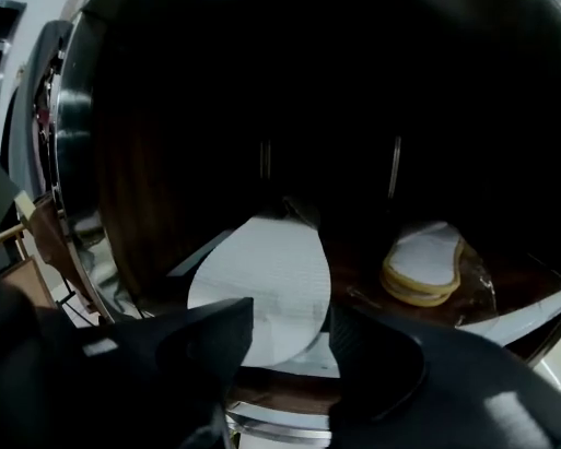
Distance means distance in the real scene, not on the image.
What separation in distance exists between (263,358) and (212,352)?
7.1 centimetres

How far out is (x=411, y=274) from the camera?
137mm

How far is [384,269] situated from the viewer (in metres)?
0.16

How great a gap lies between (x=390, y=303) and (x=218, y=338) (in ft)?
0.51

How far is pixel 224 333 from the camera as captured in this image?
0.216ft

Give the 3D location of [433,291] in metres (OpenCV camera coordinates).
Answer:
(0.145, 0.066, 0.116)

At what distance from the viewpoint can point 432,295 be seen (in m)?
0.12

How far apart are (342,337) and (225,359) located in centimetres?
5.8

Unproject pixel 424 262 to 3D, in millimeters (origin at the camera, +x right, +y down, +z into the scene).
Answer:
(157, 44, 143)

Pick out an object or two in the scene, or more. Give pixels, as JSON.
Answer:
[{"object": "cart shelf", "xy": [483, 295]}]

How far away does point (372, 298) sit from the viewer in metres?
0.14

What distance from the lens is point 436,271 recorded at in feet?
0.41

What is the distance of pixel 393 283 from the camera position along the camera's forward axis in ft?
0.47

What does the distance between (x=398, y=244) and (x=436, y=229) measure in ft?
0.24

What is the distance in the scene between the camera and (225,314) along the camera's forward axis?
0.220ft
